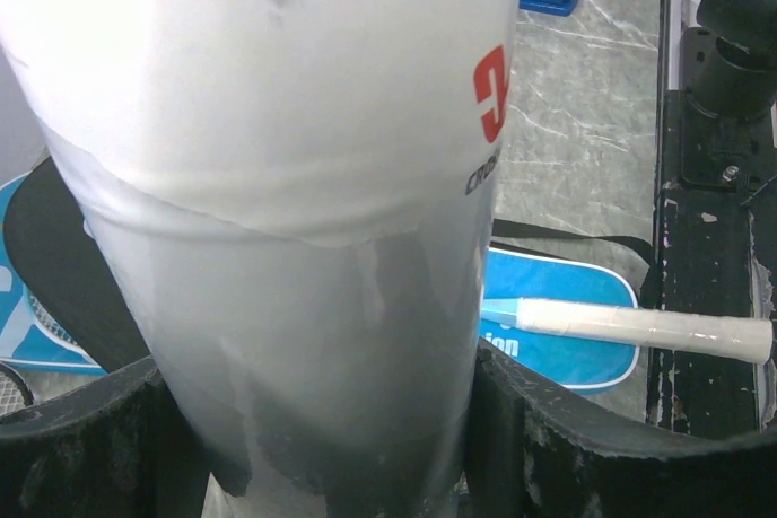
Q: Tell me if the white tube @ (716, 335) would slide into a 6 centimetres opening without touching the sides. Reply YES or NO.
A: YES.
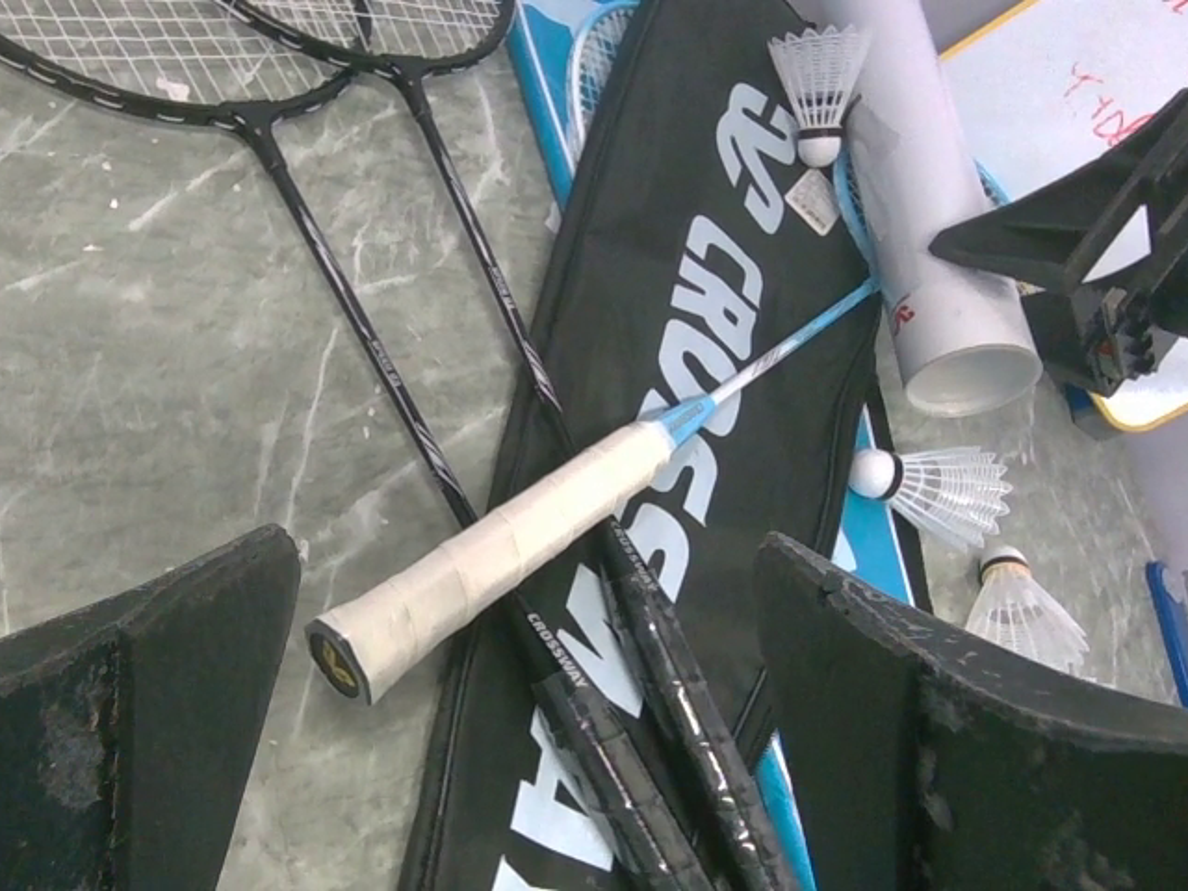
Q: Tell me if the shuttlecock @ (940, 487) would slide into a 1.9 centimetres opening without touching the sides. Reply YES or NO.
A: NO.
